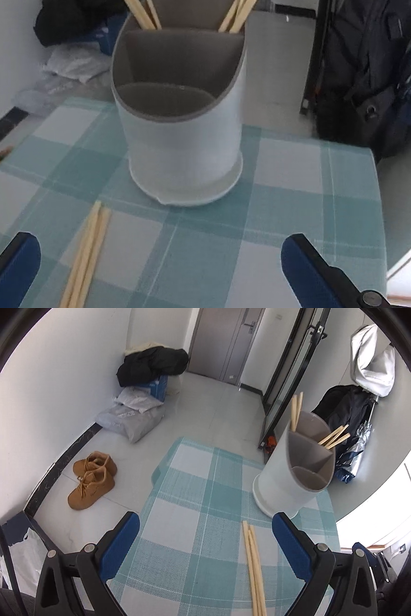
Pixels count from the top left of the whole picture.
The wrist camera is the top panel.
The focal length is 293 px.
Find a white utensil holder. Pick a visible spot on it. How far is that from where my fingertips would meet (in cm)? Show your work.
Where the fingertips would meet: at (166, 231), depth ≈ 12.9 cm
White utensil holder: at (184, 125), depth ≈ 20.5 cm
Forward = object depth - fingertip depth = 20.5 - 12.9 = 7.6 cm
Right of the fingertips ≈ 1.3 cm
Down from the fingertips ≈ -5.4 cm
Distance = sqrt(forward^2 + right^2 + down^2) = sqrt(7.6^2 + 1.3^2 + (-5.4)^2) = 9.4 cm
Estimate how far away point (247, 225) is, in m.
0.252
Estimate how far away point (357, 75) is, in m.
0.357
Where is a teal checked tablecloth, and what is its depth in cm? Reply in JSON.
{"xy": [258, 256], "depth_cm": 22.6}
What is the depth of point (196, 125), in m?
0.206
